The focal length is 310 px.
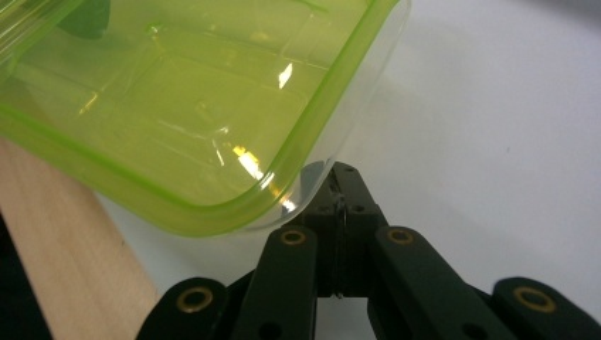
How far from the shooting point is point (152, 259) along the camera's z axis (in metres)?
0.137

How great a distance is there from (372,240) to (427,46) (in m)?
0.110

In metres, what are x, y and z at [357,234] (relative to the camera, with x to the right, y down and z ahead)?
(0.015, 0.017, 0.078)

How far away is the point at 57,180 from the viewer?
0.167 metres

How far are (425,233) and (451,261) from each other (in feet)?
0.041

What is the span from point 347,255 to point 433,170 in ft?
0.206

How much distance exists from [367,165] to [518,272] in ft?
0.209

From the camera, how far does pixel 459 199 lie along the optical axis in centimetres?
11.6

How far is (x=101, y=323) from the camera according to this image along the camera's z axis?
13.6cm

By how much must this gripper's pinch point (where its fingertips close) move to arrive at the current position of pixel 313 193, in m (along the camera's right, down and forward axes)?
(-0.005, 0.000, -0.024)

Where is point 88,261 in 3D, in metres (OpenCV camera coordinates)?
(-0.102, 0.044, 0.148)

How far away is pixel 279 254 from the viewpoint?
0.067 m

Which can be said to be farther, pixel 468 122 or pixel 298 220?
pixel 468 122

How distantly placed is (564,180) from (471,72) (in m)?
0.056

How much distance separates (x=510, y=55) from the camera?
13.3 centimetres

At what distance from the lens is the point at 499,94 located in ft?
0.419

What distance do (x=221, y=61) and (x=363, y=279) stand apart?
0.146m

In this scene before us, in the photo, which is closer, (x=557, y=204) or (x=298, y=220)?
(x=298, y=220)

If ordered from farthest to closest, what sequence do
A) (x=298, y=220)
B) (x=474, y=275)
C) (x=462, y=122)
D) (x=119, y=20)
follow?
1. (x=119, y=20)
2. (x=462, y=122)
3. (x=474, y=275)
4. (x=298, y=220)

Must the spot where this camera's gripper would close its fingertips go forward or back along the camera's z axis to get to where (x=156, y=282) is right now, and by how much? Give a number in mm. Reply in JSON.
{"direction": "forward", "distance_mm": 20}

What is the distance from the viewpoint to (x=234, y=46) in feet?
0.577

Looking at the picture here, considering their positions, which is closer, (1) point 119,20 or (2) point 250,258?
(2) point 250,258

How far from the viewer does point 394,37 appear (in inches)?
5.66

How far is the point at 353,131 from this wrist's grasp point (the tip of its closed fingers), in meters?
0.030

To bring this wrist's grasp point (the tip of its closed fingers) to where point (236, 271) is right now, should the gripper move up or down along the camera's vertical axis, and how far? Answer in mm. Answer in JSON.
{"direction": "down", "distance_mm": 29}

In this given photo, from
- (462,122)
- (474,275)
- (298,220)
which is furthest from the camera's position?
(462,122)

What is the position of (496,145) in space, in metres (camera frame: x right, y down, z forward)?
(0.077, -0.010, 0.120)
